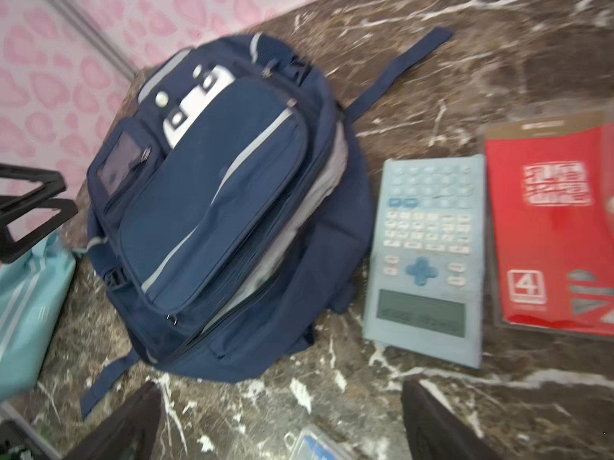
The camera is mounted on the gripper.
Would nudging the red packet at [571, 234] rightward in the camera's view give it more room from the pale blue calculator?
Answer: yes
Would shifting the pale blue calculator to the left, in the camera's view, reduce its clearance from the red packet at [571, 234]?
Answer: no
